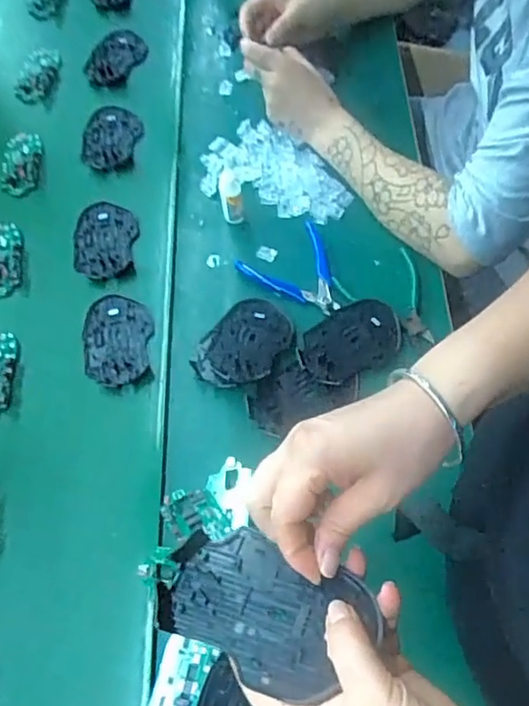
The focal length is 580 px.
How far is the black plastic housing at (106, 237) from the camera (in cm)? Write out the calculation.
Endpoints: (104, 201), (104, 282)
Physical size ≈ 9.4 cm
Apparent size = 282 - 201 = 81 px
Depth = focal length × physical size / apparent size = 580 × 9.4 / 81 = 67.3 cm
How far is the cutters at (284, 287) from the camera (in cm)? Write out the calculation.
Endpoints: (234, 264), (340, 306)
Physical size ≈ 12.5 cm
Apparent size = √((340 - 234)² + (306 - 264)²) = 114 px
Depth = focal length × physical size / apparent size = 580 × 12.5 / 114 = 63.6 cm
